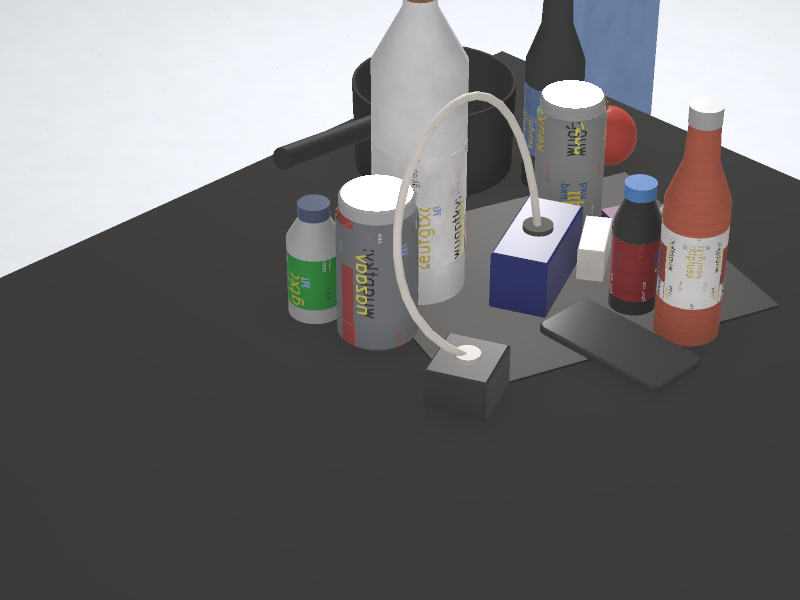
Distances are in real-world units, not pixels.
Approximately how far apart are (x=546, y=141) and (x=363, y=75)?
267 millimetres

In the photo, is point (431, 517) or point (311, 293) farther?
point (311, 293)

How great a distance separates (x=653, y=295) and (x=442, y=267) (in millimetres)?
198

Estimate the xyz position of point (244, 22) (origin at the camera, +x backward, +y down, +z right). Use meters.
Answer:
(-4.315, -0.600, -0.336)

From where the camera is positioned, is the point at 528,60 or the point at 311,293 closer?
the point at 311,293

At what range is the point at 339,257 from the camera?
177.3 centimetres

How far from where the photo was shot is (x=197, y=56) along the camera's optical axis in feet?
13.70

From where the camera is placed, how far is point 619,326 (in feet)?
6.00

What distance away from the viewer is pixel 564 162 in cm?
191.7

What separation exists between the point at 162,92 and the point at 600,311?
2329mm

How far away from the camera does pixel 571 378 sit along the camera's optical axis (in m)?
1.78

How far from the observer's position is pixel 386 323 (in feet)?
5.86

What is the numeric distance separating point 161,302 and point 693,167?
0.52m

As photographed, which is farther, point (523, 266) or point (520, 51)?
point (520, 51)

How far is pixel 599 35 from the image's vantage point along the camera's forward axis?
3725 mm

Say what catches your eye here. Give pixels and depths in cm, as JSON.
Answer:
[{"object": "jar", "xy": [372, 263], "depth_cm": 175.2}, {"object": "block", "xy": [594, 248], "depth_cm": 189.3}]

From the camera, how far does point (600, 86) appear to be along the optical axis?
3792 millimetres

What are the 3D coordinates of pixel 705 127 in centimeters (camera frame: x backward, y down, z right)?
(-171.1, -14.8, 26.2)
